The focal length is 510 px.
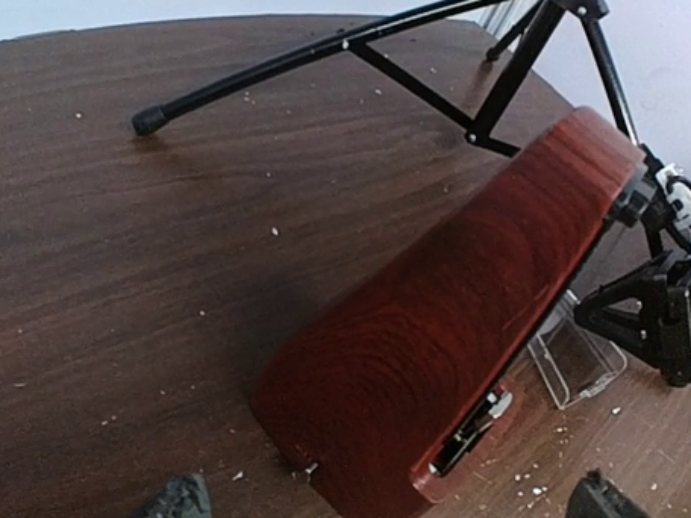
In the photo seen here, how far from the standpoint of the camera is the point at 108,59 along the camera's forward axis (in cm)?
39.0

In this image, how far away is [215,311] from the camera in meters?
0.280

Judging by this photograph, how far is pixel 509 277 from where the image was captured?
0.131 metres

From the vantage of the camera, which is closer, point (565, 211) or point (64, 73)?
point (565, 211)

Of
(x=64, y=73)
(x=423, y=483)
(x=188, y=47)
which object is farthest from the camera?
(x=188, y=47)

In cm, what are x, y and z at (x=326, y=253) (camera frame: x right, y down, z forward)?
(-1.2, -0.3, 33.2)

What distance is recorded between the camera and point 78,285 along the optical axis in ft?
0.853

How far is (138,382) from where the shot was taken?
240mm

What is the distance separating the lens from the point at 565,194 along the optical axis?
11.5 centimetres

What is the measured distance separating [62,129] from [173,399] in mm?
219

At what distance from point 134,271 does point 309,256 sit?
11.1 cm

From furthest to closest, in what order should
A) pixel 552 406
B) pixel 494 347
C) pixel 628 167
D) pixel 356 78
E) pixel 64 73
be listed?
pixel 356 78 > pixel 64 73 > pixel 552 406 > pixel 494 347 > pixel 628 167

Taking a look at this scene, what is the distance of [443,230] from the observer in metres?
0.142

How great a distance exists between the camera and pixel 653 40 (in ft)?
1.860

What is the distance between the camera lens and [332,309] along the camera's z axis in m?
0.186

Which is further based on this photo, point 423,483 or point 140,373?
point 140,373

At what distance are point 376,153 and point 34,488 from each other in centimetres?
34.4

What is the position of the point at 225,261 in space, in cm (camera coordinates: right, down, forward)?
(-7.3, 0.1, 30.3)

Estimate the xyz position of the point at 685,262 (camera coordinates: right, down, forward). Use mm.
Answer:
(211, 3, 268)

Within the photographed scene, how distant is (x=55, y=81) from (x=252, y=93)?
17.0 centimetres

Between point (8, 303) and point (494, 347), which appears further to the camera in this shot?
point (8, 303)

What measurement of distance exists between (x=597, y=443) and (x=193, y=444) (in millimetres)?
255

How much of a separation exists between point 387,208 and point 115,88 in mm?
240
